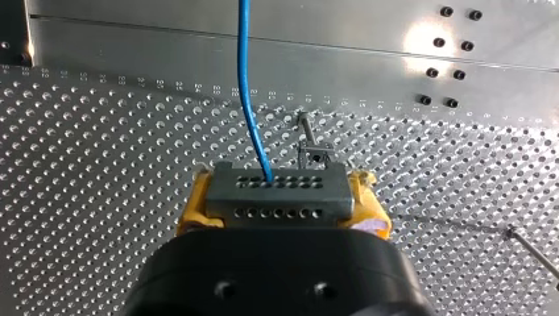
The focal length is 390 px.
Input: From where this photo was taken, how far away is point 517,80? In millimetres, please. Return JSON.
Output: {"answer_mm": 428}
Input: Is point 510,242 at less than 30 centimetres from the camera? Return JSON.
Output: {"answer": false}
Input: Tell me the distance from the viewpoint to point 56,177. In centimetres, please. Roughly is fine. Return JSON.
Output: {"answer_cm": 46}
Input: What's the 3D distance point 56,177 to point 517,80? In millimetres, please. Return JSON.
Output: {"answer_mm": 527}
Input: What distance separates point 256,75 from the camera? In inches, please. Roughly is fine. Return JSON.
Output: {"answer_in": 17}
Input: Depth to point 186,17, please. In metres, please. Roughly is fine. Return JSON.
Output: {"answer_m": 0.40}
